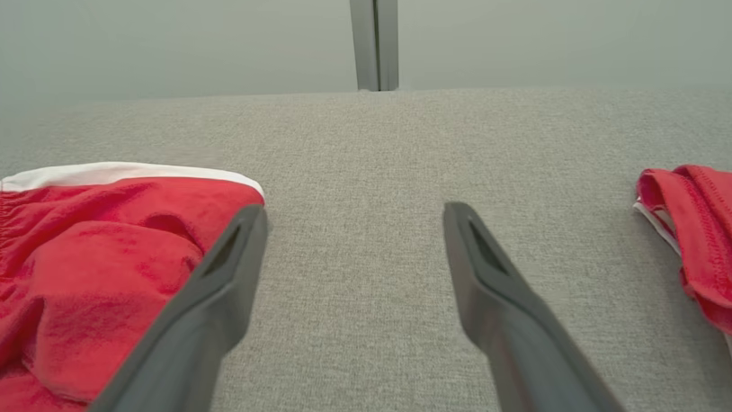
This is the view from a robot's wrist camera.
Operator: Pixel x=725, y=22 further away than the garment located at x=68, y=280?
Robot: Yep
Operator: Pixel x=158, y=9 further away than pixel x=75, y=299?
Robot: Yep
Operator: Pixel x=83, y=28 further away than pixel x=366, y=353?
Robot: Yep
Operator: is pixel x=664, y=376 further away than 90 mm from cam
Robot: Yep
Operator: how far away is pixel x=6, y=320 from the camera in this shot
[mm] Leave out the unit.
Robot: 193
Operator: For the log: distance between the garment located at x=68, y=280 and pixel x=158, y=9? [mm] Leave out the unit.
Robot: 668
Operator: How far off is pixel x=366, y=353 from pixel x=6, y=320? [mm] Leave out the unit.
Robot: 168
